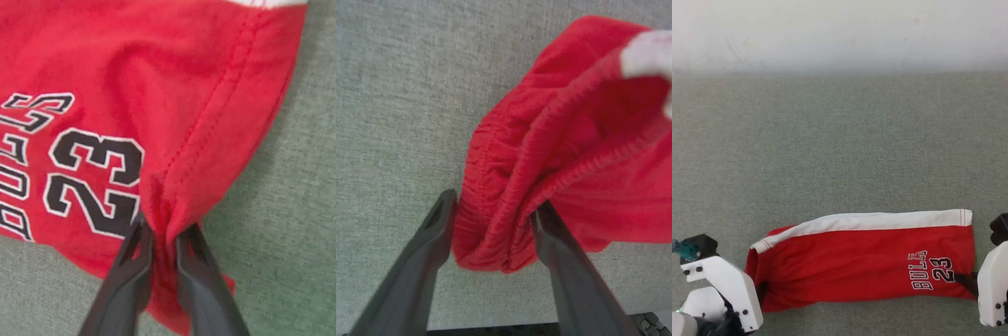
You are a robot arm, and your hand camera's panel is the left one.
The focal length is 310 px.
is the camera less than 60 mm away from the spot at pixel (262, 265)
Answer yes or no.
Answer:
No.
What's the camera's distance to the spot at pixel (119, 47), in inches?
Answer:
Its depth is about 4.8 in.
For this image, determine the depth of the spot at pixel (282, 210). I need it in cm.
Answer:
It's roughly 11.3 cm from the lens.
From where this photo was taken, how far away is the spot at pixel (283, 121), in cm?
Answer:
The spot at pixel (283, 121) sits about 11.4 cm away.
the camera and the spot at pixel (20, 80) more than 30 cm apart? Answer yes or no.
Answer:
No.
